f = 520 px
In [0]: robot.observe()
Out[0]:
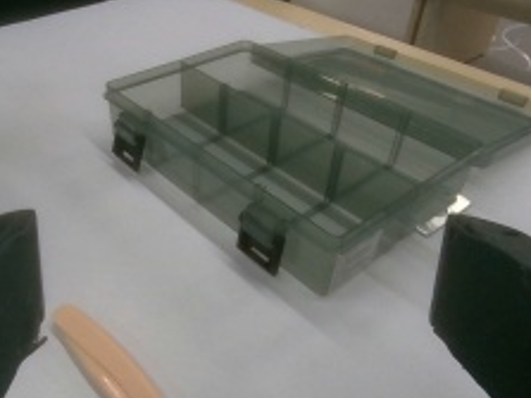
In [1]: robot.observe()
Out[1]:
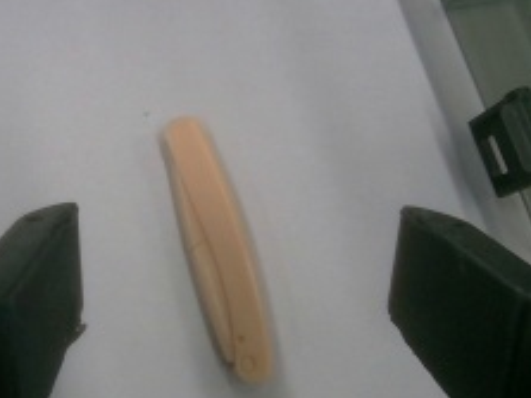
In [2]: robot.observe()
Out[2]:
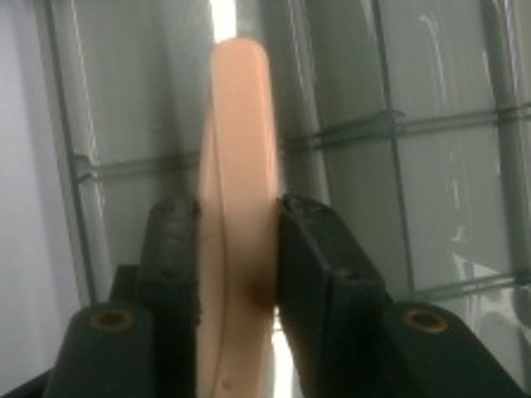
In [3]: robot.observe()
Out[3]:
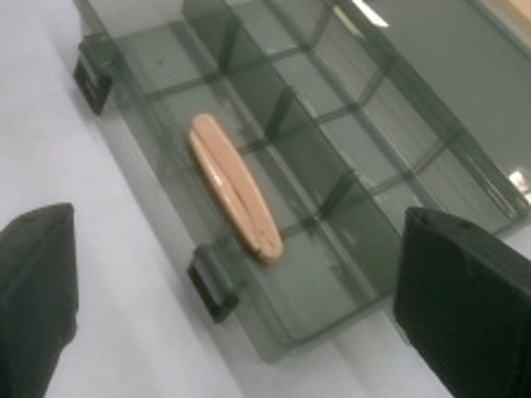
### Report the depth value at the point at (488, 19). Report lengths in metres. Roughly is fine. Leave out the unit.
0.35

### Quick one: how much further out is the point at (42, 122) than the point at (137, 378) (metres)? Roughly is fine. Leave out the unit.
0.04

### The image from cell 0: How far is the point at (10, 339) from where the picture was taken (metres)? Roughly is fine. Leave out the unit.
0.07

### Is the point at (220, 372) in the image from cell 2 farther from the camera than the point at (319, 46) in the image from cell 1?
nope

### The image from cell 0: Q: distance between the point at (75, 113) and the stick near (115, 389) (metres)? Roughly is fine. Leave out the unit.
0.24

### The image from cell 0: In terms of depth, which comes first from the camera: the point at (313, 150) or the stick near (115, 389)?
stick near (115, 389)

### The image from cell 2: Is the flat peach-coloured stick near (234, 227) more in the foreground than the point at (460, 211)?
yep

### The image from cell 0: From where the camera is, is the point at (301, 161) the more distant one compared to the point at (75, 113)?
nope

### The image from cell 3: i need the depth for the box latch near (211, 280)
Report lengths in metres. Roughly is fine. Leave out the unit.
0.20

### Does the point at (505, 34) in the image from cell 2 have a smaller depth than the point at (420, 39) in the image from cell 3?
yep

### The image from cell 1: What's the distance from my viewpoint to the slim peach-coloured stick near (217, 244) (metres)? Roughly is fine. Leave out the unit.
0.15

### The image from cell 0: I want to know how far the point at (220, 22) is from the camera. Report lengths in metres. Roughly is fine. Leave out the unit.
0.55

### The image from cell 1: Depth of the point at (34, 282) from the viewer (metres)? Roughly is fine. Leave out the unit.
0.07

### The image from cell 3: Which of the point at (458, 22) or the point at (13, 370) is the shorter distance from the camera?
point at (13, 370)

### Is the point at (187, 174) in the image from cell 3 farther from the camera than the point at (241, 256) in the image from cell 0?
nope

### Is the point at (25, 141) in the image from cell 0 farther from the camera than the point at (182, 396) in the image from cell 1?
yep

